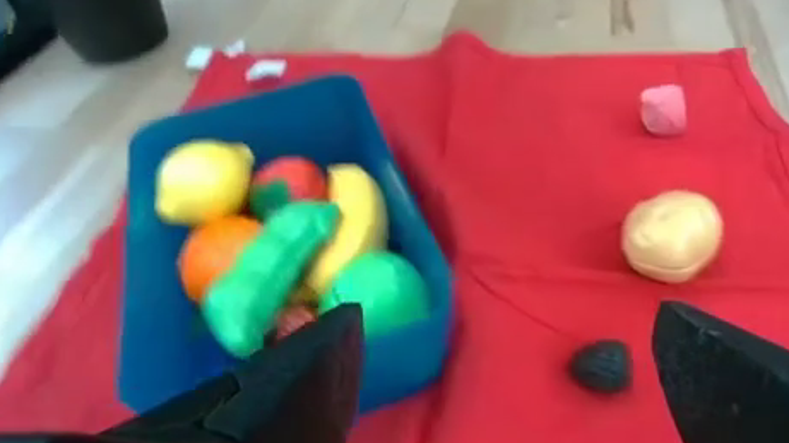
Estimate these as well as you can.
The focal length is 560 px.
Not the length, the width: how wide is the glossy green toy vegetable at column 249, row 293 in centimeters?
around 2.6 cm

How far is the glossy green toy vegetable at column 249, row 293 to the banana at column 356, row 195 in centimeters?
around 8.7 cm

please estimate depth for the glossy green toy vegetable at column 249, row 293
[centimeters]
around 23.1 cm

